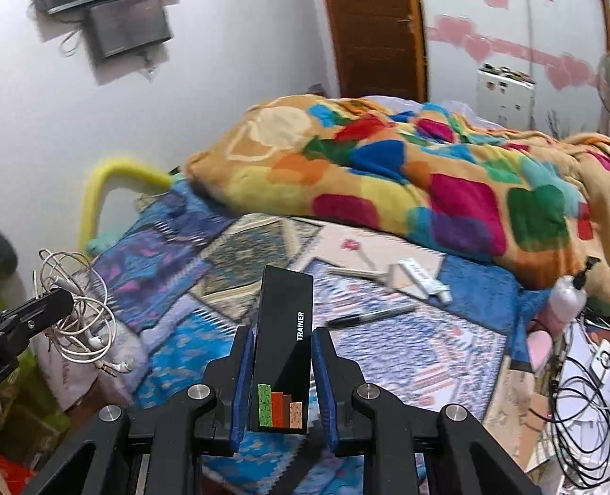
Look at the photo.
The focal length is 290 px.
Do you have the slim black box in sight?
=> yes
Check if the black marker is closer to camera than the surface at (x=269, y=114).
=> yes
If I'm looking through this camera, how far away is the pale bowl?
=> No pale bowl in view, so I can't say.
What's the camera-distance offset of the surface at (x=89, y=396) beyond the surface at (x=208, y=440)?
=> 69.0 centimeters more distance.
